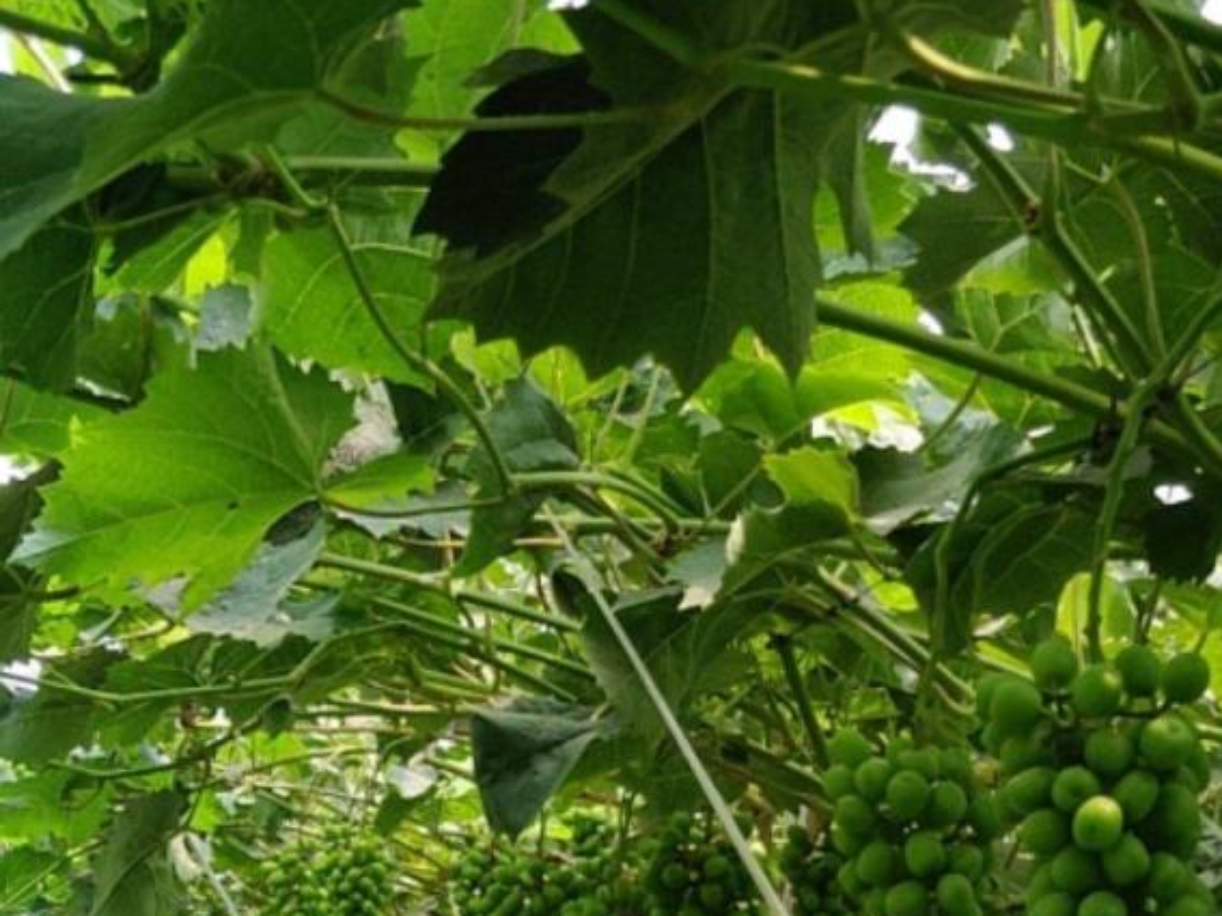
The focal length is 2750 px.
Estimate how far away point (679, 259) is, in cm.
110.2
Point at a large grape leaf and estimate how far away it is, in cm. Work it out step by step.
Position in the image: (186, 475)
Opposite edges: (35, 565), (332, 384)
Size in the image = √((332 - 35)² + (565 - 384)²) = 348 px
Physical size ≈ 18.0 cm
Distance from the camera = focal length · physical size / size in the image = 2750 · 18.0 / 348 = 142.2 cm
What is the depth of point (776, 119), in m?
1.05
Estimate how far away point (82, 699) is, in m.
1.91
